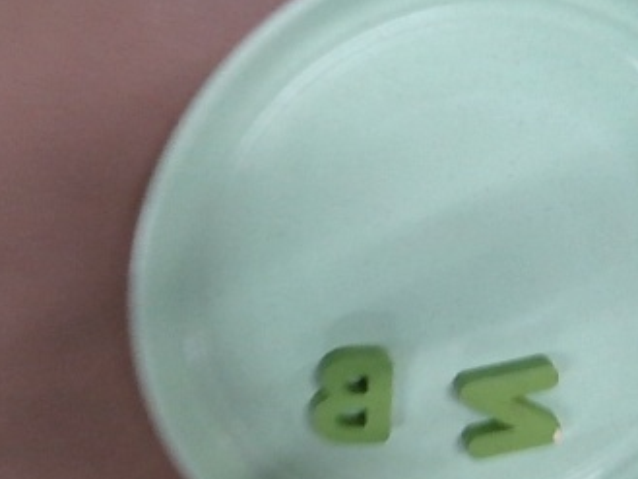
**Question:** Distance, the point at [171, 30] to the point at [258, 289], in meters? Roughly is fine.
**Answer:** 0.08

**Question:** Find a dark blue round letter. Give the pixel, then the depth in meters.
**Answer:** Dark blue round letter not visible.

**Question:** Find the distance between the point at [39, 37] and the camera. Use meters. Roughly is fine.
**Answer:** 0.21

**Question:** What's the depth to the green plate @ [266, 191], in meters? Roughly is fine.
**Answer:** 0.22

